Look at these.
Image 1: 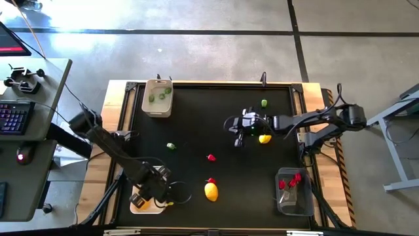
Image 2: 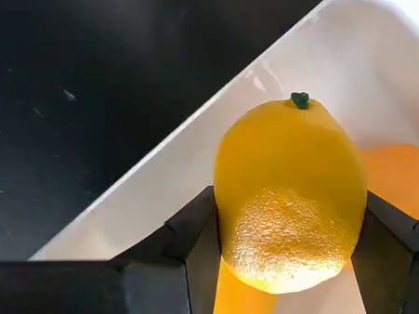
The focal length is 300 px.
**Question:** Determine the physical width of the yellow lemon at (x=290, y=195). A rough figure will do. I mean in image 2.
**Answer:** Around 42 mm.

